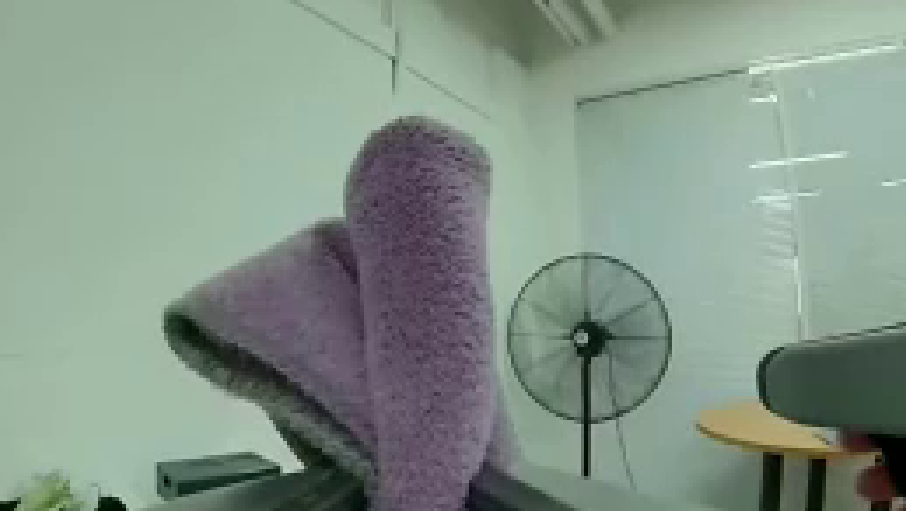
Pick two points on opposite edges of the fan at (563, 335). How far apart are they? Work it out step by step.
Physical size ~ 73.6 cm
Endpoints: (517, 300), (645, 399)
Size in pixels = sqrt((645 - 517)**2 + (399 - 300)**2) = 162 px
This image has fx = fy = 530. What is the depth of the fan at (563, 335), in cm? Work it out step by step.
Distance from the camera = focal length * physical size / size in pixels = 530 * 73.6 / 162 = 240.8 cm
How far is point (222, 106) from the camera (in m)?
1.333
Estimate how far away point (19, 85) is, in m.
0.922
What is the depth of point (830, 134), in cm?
204.5
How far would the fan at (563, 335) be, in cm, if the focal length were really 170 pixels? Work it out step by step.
Distance from the camera = focal length * physical size / size in pixels = 170 * 73.6 / 162 = 77.2 cm
